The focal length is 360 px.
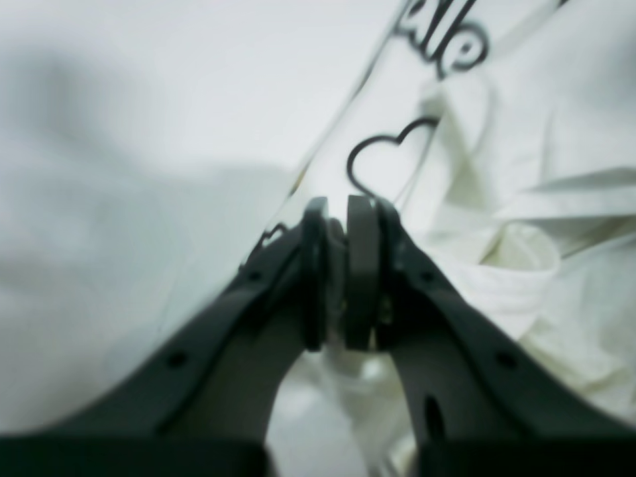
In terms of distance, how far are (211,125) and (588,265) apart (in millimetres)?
179

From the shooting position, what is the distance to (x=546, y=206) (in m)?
0.14

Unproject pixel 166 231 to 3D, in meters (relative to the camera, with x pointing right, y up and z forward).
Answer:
(-0.068, 0.003, 0.170)

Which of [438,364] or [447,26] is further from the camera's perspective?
[447,26]

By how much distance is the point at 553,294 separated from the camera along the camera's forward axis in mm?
158

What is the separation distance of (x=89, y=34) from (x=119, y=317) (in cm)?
12.5

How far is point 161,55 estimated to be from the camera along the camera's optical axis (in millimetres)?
151

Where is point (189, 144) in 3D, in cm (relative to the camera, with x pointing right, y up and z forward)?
(-5.5, 4.0, 15.9)

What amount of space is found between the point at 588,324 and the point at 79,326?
246 millimetres

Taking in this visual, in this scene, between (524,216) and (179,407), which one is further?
(524,216)

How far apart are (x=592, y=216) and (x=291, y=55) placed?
5.43 inches

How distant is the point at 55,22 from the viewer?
0.15 metres

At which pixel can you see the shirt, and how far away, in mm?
(611, 133), 128 mm

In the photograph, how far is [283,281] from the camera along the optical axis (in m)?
0.09

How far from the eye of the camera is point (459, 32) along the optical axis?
0.14 metres

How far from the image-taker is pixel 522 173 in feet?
0.45

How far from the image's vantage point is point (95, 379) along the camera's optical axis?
194 mm

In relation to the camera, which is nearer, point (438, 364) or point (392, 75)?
point (438, 364)
